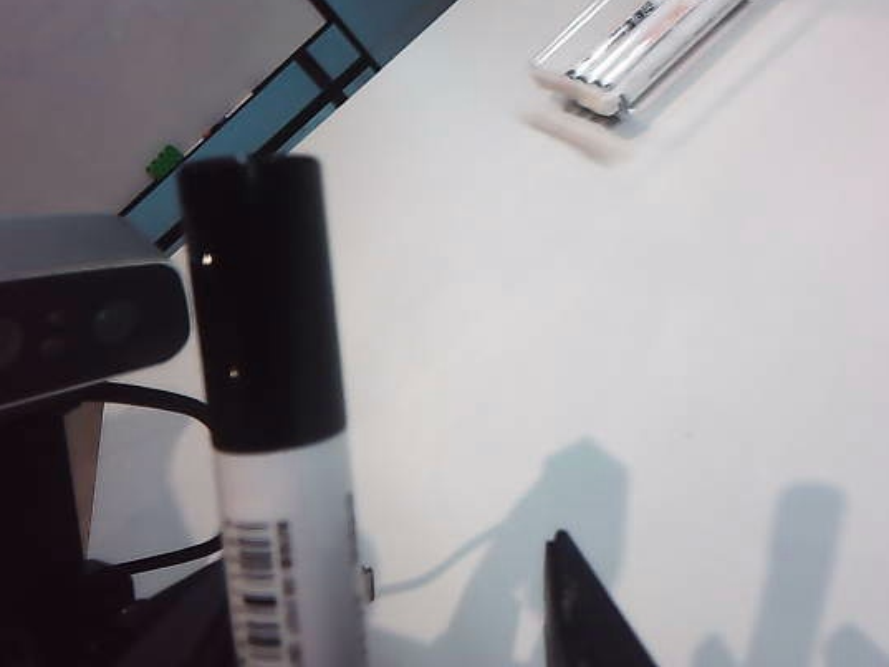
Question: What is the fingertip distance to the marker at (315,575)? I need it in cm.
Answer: 2.6 cm

